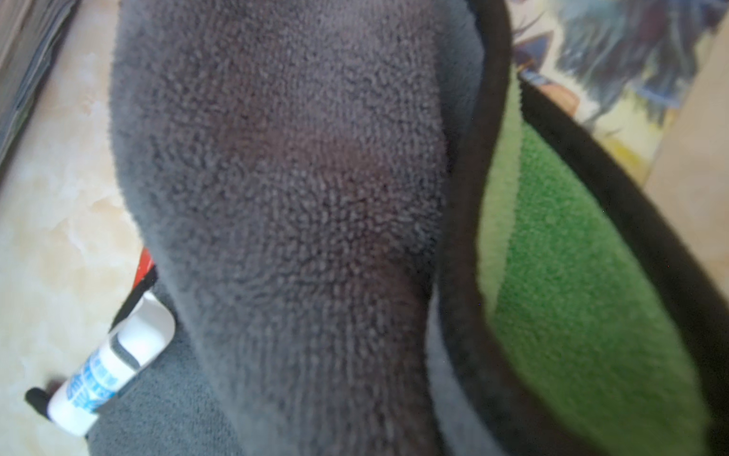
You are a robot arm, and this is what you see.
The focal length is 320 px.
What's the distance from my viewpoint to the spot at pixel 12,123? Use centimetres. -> ~16.1 centimetres
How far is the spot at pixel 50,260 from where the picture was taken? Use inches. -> ~6.5 inches
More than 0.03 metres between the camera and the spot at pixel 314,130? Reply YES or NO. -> YES
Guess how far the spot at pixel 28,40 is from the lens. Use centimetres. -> ~14.7 centimetres
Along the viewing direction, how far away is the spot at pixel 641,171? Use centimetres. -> ~9.2 centimetres
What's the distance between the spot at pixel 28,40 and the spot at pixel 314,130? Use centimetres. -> ~17.7 centimetres
